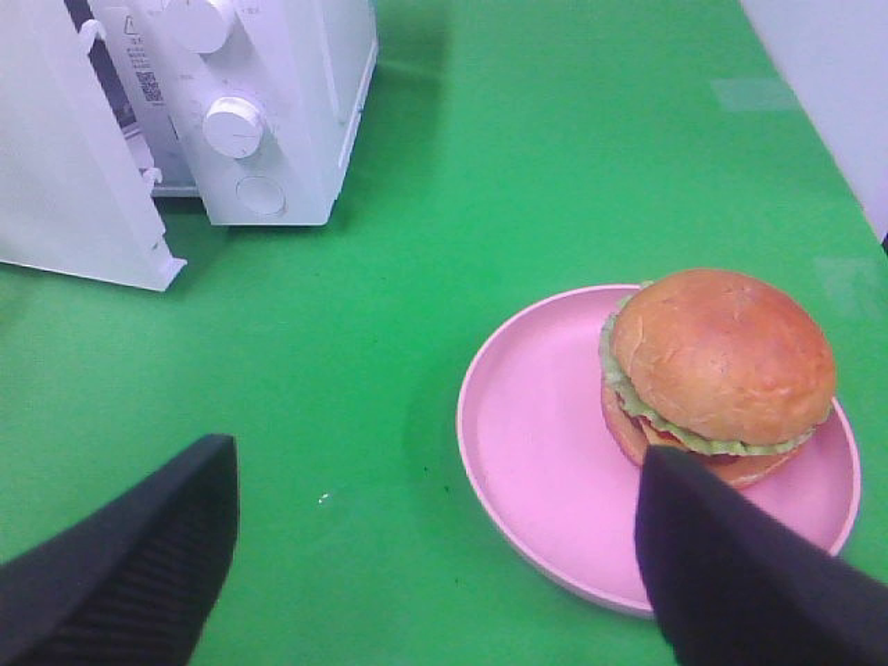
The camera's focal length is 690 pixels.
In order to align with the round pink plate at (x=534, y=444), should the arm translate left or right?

Confirmed: right.

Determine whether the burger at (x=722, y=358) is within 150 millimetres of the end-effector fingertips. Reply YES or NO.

NO.

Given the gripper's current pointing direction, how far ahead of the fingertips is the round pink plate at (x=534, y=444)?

The round pink plate at (x=534, y=444): 245 millimetres.

